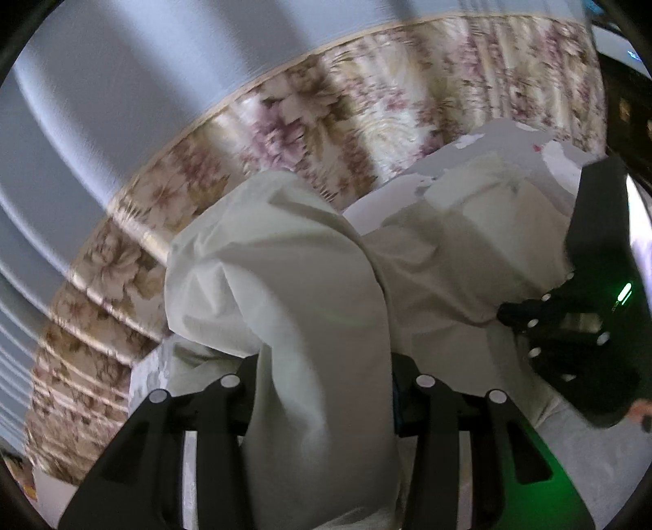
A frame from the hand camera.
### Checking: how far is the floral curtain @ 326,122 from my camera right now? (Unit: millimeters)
Roughly 418 mm.

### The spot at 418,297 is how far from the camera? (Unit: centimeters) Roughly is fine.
Roughly 20 cm from the viewpoint.

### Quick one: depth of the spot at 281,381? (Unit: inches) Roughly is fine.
3 in, roughly.

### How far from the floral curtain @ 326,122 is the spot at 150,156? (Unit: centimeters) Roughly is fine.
About 32 cm apart.

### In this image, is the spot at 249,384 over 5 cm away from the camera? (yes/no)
yes

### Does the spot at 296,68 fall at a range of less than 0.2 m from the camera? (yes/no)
no

